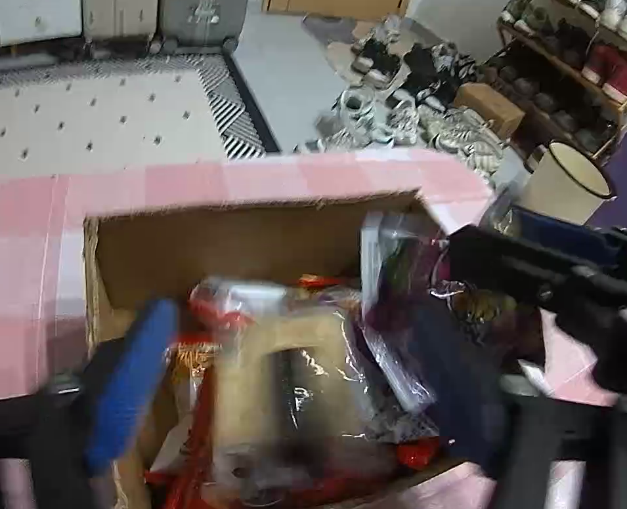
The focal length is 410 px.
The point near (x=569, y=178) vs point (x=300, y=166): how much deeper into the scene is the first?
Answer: About 605 millimeters
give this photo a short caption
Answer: gripper over a box of packets
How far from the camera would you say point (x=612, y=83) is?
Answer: About 1222 millimeters
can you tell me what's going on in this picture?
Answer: a gripper is reaching over an open cardboard box full of shiny plastic packets on a pink and white checked cloth, with a patterned rug and lots of shoes on the floor behind.
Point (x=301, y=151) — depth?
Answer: About 1331 millimeters
